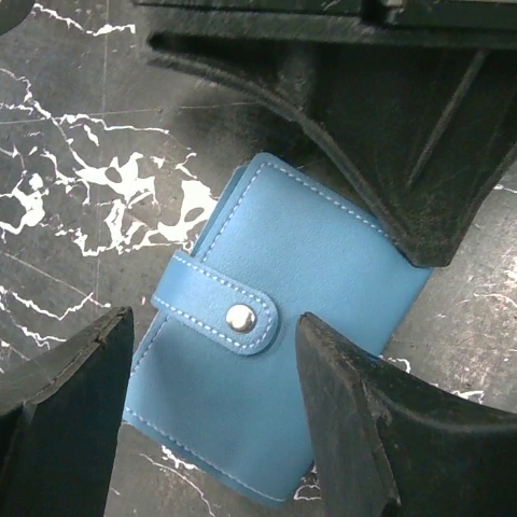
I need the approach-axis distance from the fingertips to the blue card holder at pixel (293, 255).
20 mm in the pointing direction.

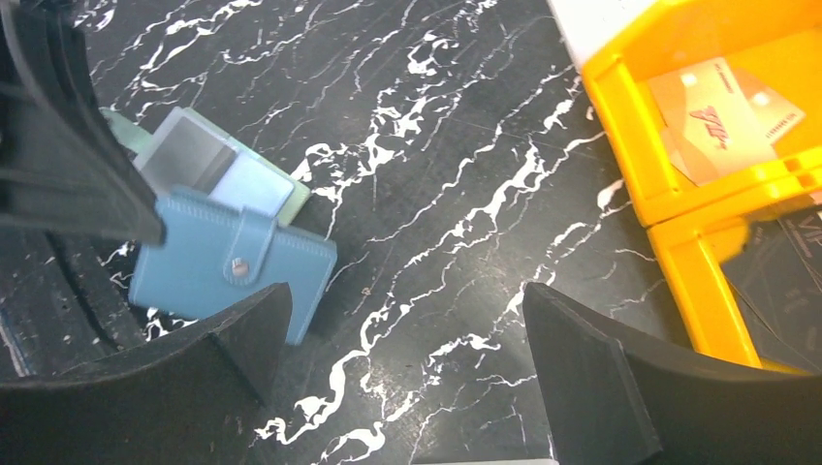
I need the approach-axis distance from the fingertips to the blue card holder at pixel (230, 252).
67 mm in the pointing direction.

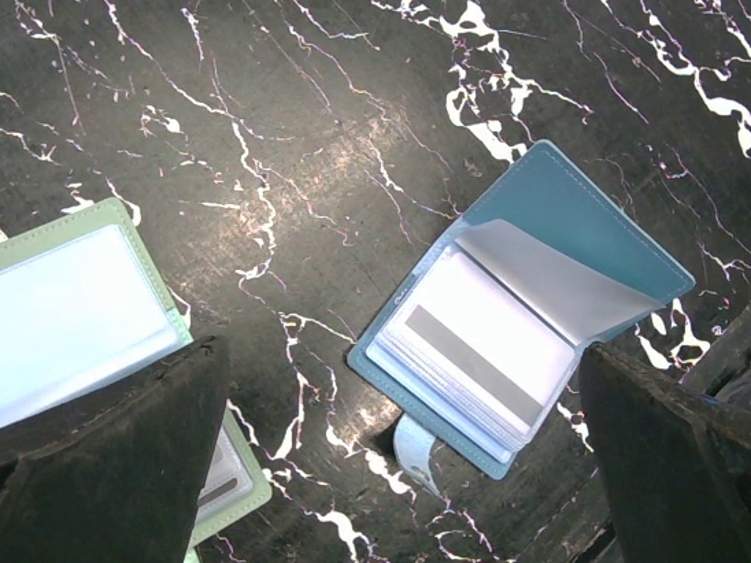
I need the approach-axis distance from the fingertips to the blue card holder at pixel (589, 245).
113 mm in the pointing direction.

